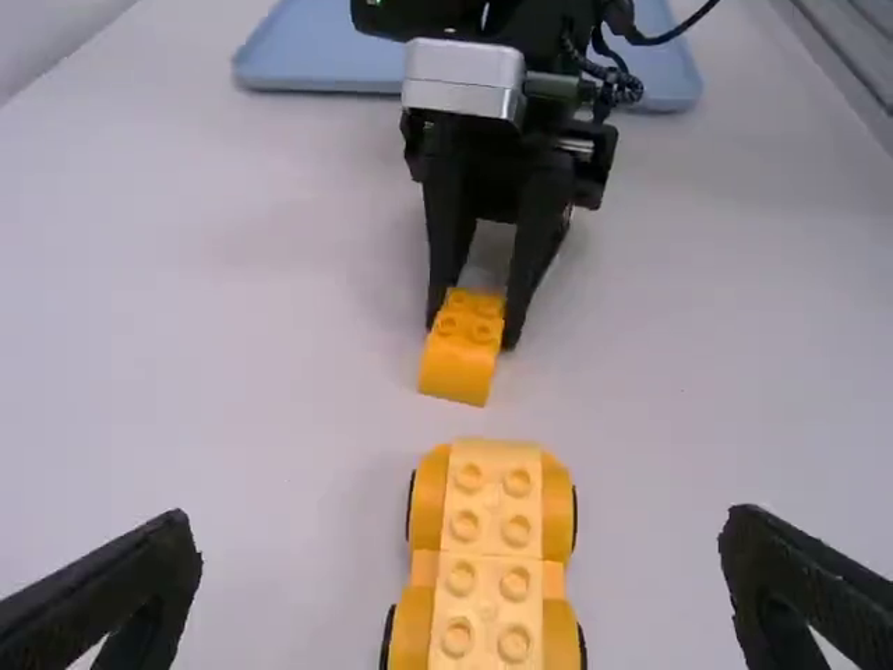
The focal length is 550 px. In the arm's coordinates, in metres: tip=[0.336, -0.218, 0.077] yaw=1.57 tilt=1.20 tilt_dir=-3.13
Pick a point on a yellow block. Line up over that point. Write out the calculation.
Yellow block: at (463, 345)
Going straight down, the gripper lands at: (474, 644)
Offset right in the picture ≈ -0.002 m
Offset up in the picture ≈ 0.122 m
Picture right, in the arm's axes = (cos(yaw), sin(yaw)) = (cos(1.57), sin(1.57)) = (0.001, 1.000)
Picture up, in the arm's axes = (-sin(yaw), cos(yaw)) = (-1.000, 0.001)
Move = offset right × picture right + offset up × picture up = -0.002 × (0.001, 1.000) + 0.122 × (-1.000, 0.001) = (-0.122, -0.002) m
New position = tip + move = (0.336, -0.218) + (-0.122, -0.002) = (0.214, -0.220) m
Distance to move = √((-0.122)² + (-0.002)²) = 0.122 m
Already lined up (within 0.02 m)? 0.122 ≥ 0.02, so no
